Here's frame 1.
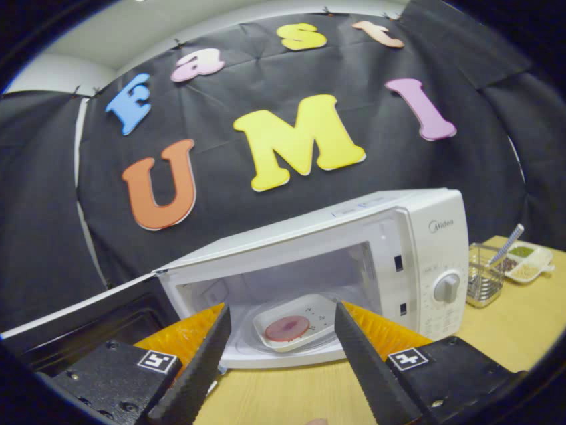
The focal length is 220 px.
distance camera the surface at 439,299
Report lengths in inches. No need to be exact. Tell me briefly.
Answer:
Approximately 8in.
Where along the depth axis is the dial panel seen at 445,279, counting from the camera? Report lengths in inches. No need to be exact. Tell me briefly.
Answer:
Estimated at 7in.
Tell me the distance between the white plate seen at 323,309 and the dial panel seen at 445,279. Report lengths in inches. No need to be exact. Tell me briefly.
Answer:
approx 10in
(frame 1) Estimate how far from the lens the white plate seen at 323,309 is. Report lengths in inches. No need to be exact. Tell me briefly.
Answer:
15in or so.
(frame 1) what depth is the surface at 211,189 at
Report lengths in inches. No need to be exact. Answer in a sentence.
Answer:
The surface at 211,189 sits about 24in away.
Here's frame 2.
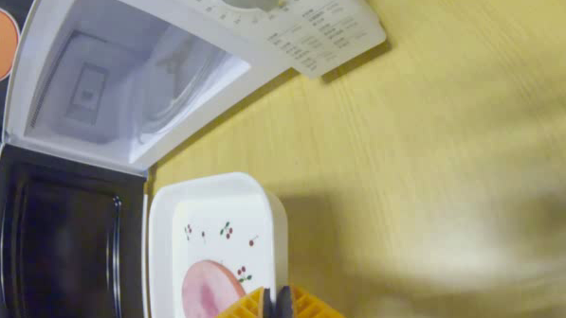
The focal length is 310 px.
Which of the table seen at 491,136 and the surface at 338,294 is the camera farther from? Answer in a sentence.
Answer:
That's the surface at 338,294.
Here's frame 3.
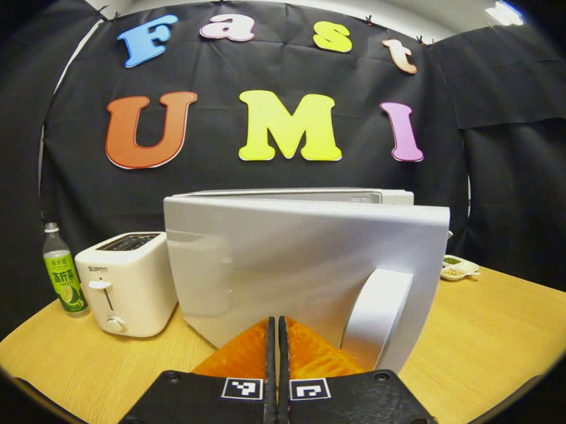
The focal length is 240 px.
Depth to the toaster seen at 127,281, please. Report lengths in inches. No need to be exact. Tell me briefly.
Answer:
Approximately 10in.
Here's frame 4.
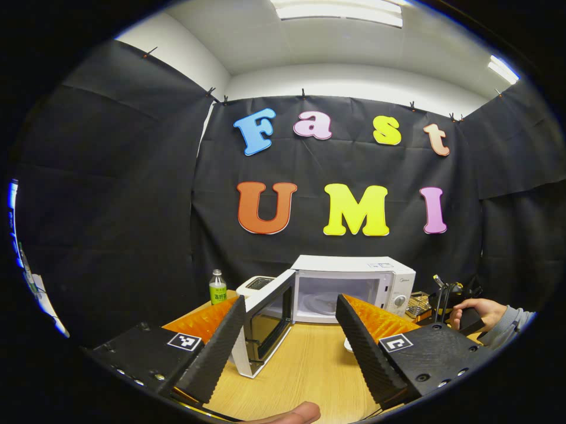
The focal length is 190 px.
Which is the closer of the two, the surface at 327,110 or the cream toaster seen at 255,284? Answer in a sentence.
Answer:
It's the cream toaster seen at 255,284.
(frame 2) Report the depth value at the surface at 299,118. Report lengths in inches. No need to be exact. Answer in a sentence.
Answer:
I'd say 11in.
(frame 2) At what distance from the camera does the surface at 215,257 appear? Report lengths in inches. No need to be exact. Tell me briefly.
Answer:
About 8in.
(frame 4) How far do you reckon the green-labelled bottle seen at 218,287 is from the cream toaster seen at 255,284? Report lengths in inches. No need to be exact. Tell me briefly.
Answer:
Estimated: 5in.
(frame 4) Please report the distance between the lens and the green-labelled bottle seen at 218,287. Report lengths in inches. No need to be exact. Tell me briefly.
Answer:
About 22in.
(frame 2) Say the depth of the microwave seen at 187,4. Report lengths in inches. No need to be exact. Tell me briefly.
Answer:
Around 6in.
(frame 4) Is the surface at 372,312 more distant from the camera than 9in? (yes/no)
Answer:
no
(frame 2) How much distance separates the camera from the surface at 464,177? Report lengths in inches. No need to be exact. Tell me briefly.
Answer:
Around 7in.
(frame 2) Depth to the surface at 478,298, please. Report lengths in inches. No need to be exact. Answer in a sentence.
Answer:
It's 5in away.
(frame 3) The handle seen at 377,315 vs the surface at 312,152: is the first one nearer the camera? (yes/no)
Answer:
yes
